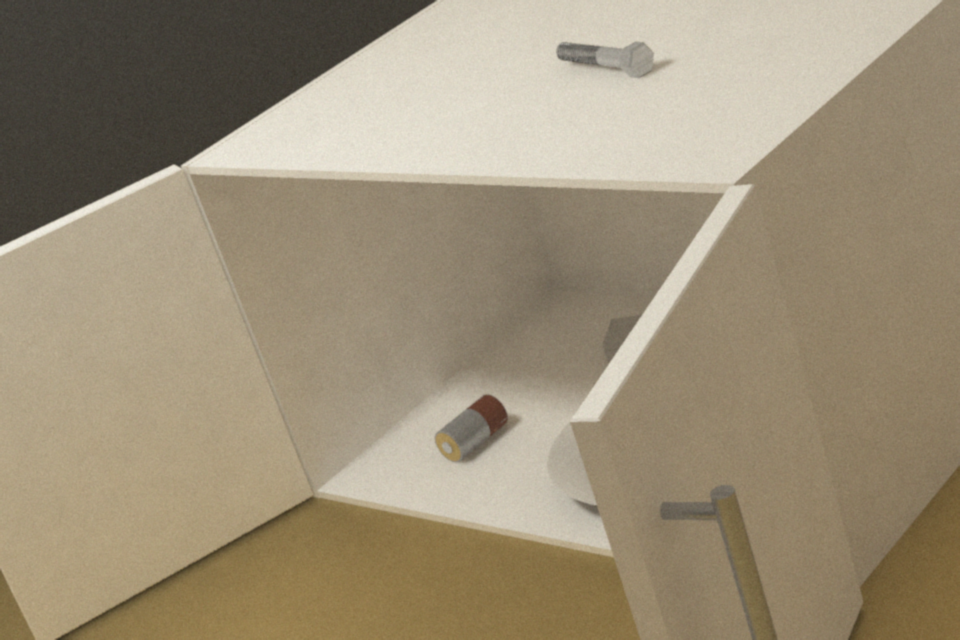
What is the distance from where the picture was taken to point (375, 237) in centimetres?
136.5

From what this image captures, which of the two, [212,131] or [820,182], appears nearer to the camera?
[820,182]

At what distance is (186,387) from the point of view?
127.4 centimetres

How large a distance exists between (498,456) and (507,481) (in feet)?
0.122

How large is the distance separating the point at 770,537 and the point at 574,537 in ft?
0.890

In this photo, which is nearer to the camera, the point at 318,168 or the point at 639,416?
the point at 639,416

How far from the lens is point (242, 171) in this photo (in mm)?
1197

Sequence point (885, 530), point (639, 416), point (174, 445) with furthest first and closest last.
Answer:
point (174, 445) → point (885, 530) → point (639, 416)

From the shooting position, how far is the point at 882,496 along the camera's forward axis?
3.524 ft

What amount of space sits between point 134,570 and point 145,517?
0.038 m

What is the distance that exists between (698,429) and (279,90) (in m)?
1.061

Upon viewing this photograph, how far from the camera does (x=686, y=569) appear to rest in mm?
841

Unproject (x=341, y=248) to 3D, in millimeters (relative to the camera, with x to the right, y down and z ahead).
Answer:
(-99, -51, 1340)

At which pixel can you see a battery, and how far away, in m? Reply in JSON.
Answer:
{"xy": [471, 428], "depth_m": 1.311}

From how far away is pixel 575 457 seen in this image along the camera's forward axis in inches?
49.17

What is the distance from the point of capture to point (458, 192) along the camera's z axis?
1.426m

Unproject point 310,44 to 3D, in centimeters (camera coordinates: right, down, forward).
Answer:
(-16.6, -26.9, 183.6)

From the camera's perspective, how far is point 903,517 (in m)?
1.094
